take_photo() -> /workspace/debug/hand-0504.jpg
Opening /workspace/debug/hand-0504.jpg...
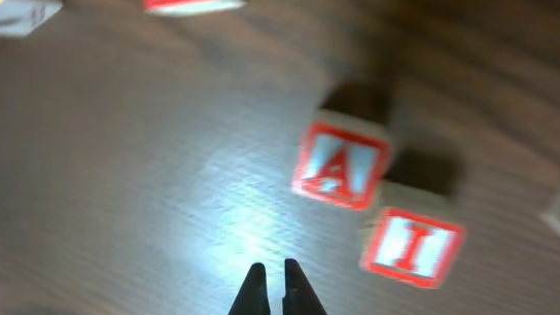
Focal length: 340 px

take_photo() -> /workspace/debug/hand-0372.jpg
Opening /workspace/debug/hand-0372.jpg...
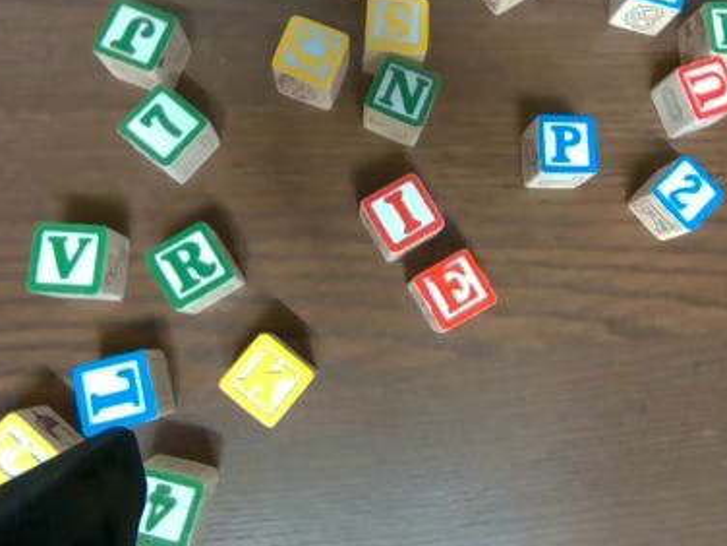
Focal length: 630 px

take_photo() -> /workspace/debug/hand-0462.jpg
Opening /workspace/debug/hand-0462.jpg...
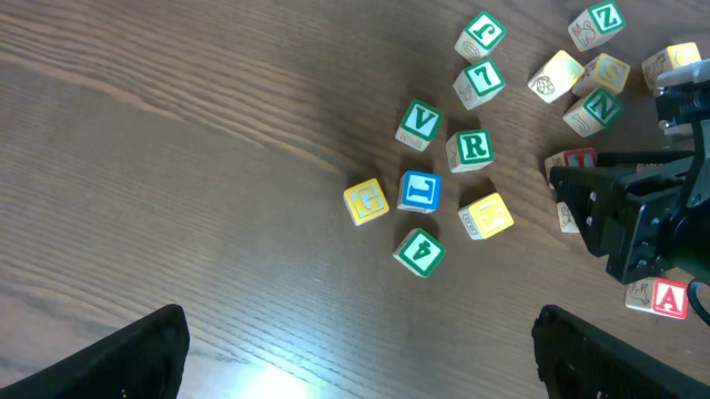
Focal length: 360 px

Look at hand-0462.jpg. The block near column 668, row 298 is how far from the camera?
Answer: 30.0 cm from the camera.
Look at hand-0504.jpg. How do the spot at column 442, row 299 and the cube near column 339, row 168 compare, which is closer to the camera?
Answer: Pretty sure it's the cube near column 339, row 168.
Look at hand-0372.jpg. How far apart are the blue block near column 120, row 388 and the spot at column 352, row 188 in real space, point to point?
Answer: Estimated: 13.9 cm.
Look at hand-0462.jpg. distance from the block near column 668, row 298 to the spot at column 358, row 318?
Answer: Best guess: 26.1 cm.
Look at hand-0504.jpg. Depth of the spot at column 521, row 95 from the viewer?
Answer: 13.5 cm from the camera.
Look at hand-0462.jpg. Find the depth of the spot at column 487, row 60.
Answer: I'd say 32.3 cm.
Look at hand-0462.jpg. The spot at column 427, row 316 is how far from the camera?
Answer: The spot at column 427, row 316 sits about 31.7 cm away.
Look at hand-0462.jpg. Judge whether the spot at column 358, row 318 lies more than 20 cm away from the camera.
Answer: yep
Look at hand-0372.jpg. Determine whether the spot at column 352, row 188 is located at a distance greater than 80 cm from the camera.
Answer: nope
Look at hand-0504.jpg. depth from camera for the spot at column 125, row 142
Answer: Close to 17.1 cm.
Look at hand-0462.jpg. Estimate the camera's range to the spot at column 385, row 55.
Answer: Close to 35.1 cm.
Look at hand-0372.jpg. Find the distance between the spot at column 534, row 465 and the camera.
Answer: Estimated at 30.9 cm.
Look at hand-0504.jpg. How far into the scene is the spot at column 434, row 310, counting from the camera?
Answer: The spot at column 434, row 310 sits about 16.9 cm away.
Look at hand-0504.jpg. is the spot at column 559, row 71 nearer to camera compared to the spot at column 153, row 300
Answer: yep
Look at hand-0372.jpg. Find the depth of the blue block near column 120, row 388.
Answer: It's 27.9 cm away.
